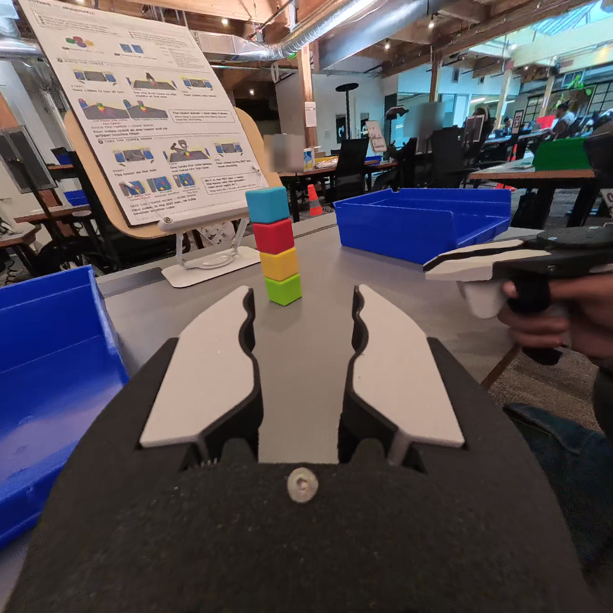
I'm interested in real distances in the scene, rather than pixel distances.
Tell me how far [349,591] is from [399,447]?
0.031m

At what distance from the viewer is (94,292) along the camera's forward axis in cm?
26.9

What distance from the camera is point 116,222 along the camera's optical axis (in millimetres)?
414

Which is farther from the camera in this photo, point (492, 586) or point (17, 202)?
point (17, 202)

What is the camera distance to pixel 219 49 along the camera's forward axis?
435.1cm

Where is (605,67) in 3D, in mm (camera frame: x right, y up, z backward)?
(5385, 4303, -4637)

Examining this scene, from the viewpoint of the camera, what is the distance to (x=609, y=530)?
0.673ft

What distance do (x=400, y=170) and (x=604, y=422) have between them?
13.111ft

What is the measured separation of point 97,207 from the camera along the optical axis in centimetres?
151.4

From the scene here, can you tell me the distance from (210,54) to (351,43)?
2.413 m

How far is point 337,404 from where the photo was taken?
235 mm

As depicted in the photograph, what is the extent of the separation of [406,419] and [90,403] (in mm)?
332

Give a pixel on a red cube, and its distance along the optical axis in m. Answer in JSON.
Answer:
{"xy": [273, 236], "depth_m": 0.353}

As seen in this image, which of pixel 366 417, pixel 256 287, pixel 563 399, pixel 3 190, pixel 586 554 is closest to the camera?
pixel 366 417

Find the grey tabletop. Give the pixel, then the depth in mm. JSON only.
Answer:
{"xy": [331, 348], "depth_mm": 303}

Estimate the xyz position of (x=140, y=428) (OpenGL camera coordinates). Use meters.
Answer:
(-0.040, -0.030, -0.063)

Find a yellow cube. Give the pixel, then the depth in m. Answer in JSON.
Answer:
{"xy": [278, 264], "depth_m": 0.372}

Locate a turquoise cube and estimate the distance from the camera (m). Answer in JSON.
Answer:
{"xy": [267, 204], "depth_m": 0.334}

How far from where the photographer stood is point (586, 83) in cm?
486.2

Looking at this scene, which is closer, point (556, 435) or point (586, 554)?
point (586, 554)

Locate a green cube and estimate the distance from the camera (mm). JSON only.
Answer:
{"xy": [283, 288], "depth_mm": 389}

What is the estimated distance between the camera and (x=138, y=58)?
48.4 centimetres
